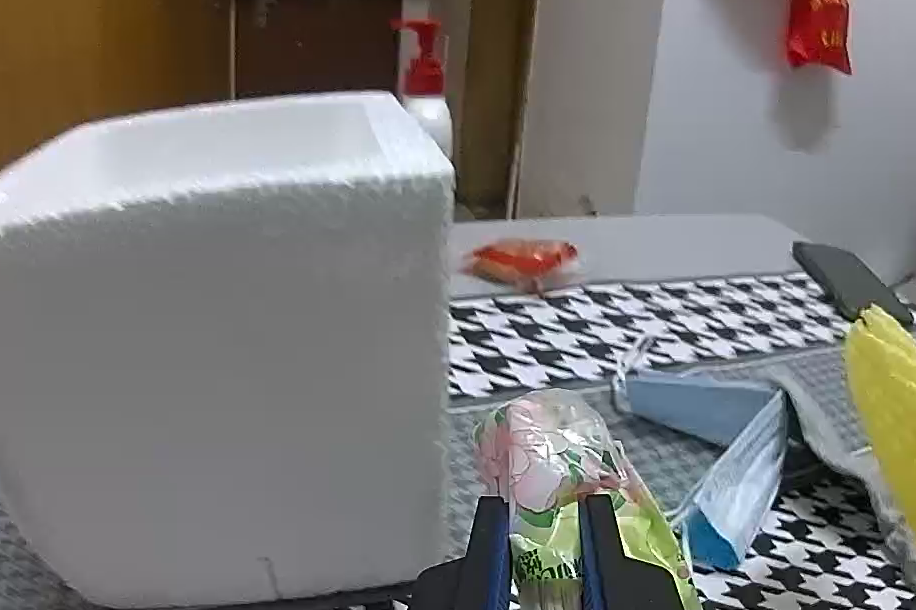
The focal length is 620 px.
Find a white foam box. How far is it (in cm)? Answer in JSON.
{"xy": [189, 320], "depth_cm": 14.8}
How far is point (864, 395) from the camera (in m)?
0.182
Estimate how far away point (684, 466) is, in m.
0.314
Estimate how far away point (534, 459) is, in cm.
11.9
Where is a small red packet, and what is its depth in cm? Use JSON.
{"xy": [517, 261], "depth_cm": 47.2}
